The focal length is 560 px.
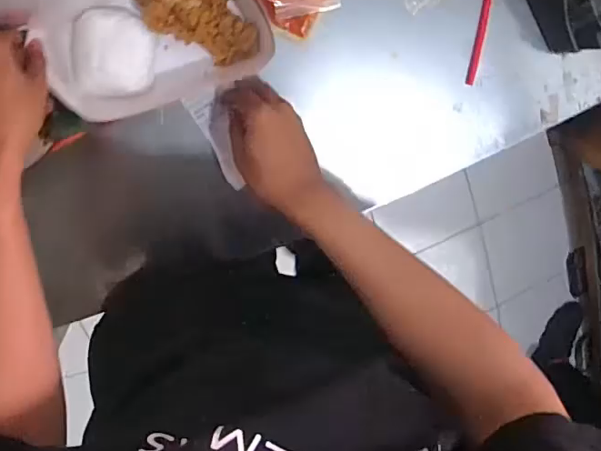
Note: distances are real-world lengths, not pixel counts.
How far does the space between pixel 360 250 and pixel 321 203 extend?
0.059 m

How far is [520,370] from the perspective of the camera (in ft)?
1.260

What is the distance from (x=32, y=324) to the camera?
390mm

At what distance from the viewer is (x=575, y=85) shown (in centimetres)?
63.4

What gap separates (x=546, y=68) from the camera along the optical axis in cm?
62.0

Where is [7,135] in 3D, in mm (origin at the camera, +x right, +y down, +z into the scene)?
(-218, -64, 372)

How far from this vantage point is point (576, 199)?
157.7cm

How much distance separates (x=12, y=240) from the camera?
0.385 meters

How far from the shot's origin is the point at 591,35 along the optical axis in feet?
1.785

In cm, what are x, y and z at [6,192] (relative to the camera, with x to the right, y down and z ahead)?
(-22.1, -2.1, 38.0)

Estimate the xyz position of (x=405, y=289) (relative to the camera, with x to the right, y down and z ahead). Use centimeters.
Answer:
(8.6, 5.3, 44.8)

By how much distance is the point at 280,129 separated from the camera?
51.1 cm

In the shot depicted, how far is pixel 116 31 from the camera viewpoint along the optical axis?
0.463 m
